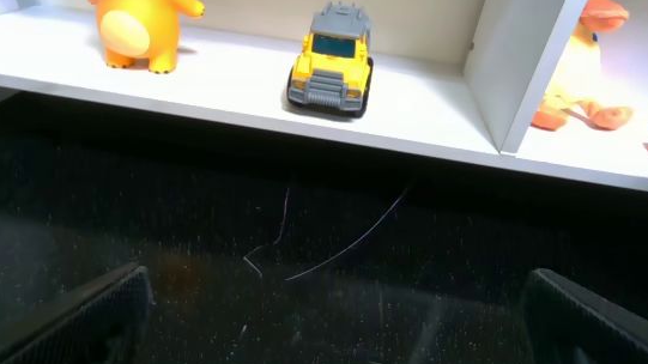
Query: Can you see whether point (x=294, y=248) or point (x=640, y=334) is farther from the camera? Use a full sentence.
Result: Comparing how far point (x=294, y=248) and point (x=640, y=334) are from the camera, the farther is point (x=294, y=248).
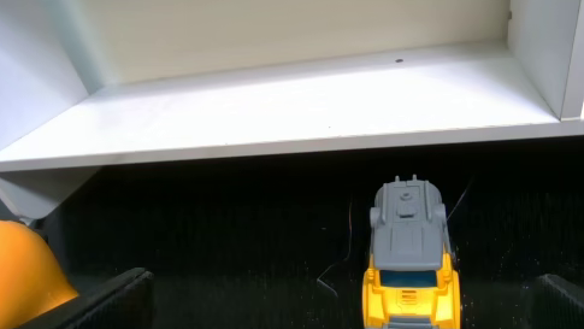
Query: Can you see whether point (x=559, y=215) or point (x=70, y=22) is farther from the camera? Use a full sentence.
Result: Comparing how far point (x=559, y=215) and point (x=70, y=22) are from the camera, the farther is point (x=70, y=22).
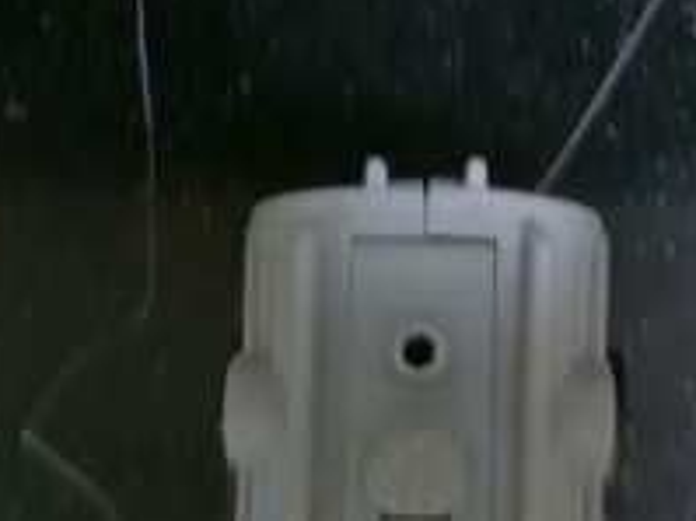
Query: Can you see whether point (x=103, y=159) or point (x=582, y=354) is farther from the camera? Use a full sentence.
Result: Comparing how far point (x=103, y=159) and point (x=582, y=354) are from the camera, the farther is point (x=103, y=159).
